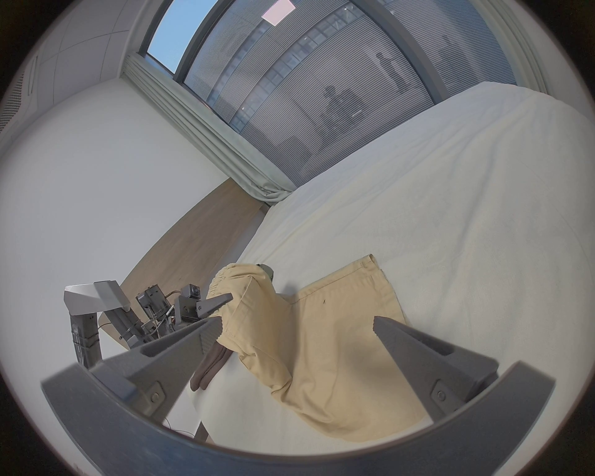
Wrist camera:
**Estimate depth: the point at (356, 220). (Unit: centimetres)**
43.2 cm or so.

**For my depth test, please say which of the point at (204, 225) and the point at (322, 204) is the farther object.**
The point at (204, 225), I'd say.

**For this image, determine the depth of the point at (322, 167). (Unit: centimetres)**
It's roughly 125.4 cm from the lens.

**Is the distance from the camera to the point at (235, 196) smaller than the distance from the camera to the point at (363, 209)? Reply YES or NO.**
NO.

**How far from the camera would you say the point at (230, 141) is (centimetres)?**
Approximately 109.8 cm.

**Tell me how far it is between the point at (235, 196) and the point at (230, 141). (Unit: centimetres)**
The distance is about 45.4 cm.

**How far is it from the point at (356, 220) over to the point at (322, 204) (centimetres)?**
It comes to 28.2 cm.

**Give the 3D distance separating the point at (204, 225) and the point at (363, 209). (Unit: centimetres)**
Roughly 103.1 cm.

